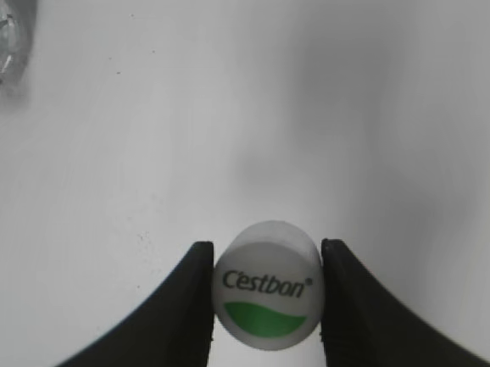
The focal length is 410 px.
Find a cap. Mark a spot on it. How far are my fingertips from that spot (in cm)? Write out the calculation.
Where the fingertips would meet: pixel (269, 274), depth: about 12.1 cm
Cap: pixel (267, 296), depth: about 11.1 cm
Ahead = object depth - fingertip depth = 11.1 - 12.1 = -1.0 cm
Right of the fingertips: about 0.0 cm
Down from the fingertips: about 0.4 cm
Straight-line distance = sqrt(ahead^2 + right^2 + down^2) = sqrt((-1.0)^2 + 0.0^2 + 0.4^2) = 1.1 cm
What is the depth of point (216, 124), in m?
0.204
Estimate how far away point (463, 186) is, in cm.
20.6
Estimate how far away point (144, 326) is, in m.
0.077
